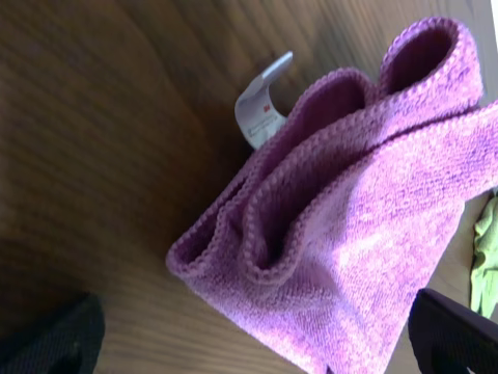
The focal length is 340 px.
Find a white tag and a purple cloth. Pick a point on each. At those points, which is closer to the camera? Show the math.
White tag: pixel (261, 121), depth: about 13.7 cm
Purple cloth: pixel (358, 149), depth: about 10.7 cm
Depths: 10.7 < 13.7
Closer to the camera: purple cloth
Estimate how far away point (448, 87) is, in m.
0.102
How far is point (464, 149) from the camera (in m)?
0.123
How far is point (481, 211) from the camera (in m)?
0.461
